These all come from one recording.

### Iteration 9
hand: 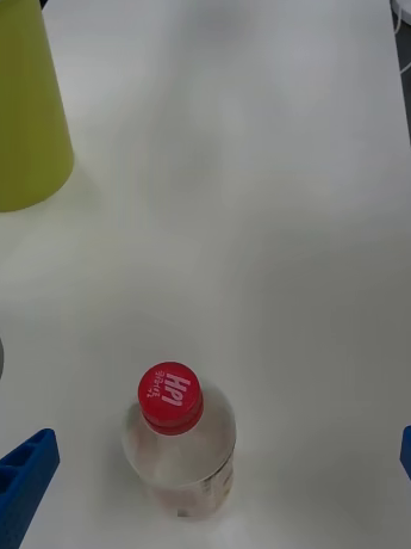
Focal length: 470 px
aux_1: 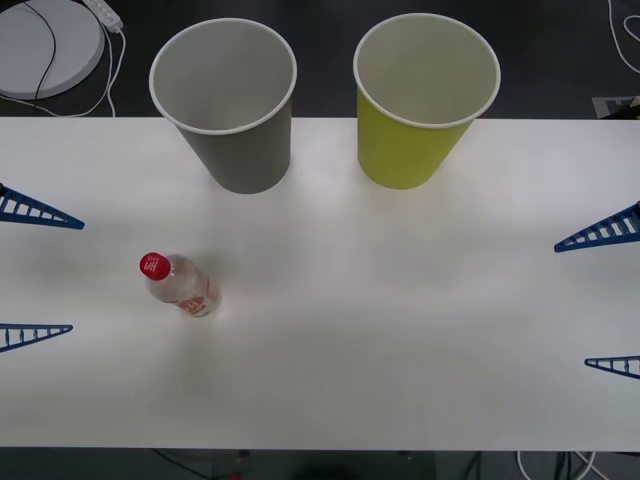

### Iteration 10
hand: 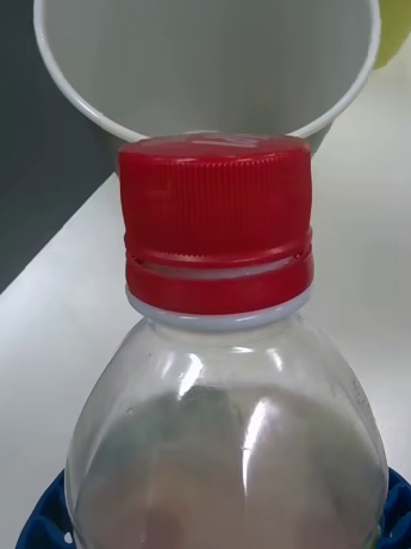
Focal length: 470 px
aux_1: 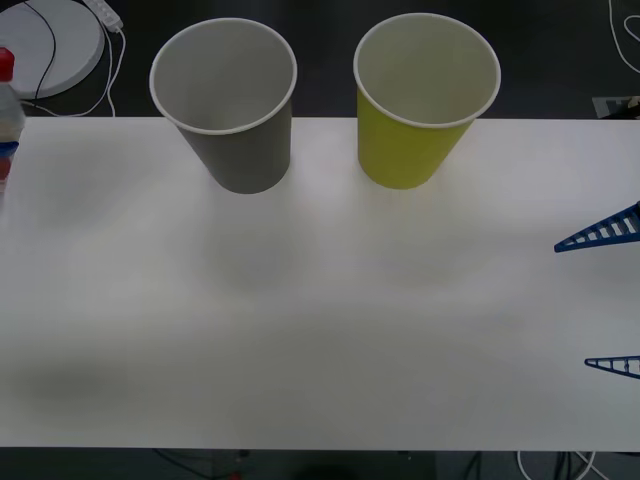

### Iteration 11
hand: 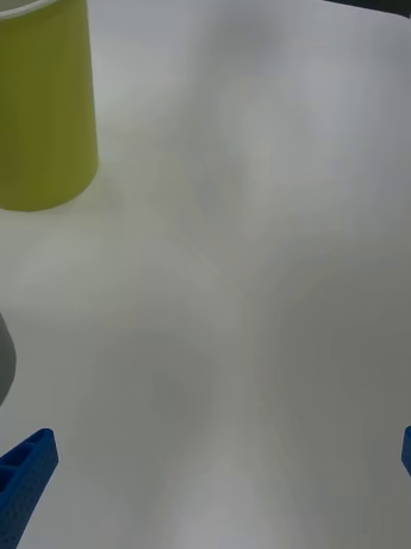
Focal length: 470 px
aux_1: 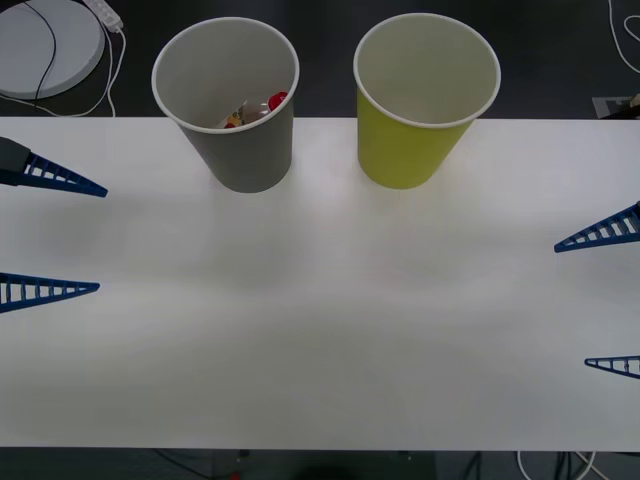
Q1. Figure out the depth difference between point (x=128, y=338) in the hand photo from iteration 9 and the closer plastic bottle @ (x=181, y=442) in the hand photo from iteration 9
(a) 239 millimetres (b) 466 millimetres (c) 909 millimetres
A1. a

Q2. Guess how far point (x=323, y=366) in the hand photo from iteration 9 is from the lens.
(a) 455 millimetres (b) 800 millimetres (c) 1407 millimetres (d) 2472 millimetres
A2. a

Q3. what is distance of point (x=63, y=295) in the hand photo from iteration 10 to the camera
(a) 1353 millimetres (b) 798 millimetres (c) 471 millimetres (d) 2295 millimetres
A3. c

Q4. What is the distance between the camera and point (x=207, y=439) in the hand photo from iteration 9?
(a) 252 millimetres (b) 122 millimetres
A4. a

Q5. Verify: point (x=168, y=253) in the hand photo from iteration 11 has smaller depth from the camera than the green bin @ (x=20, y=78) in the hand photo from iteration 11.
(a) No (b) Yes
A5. a

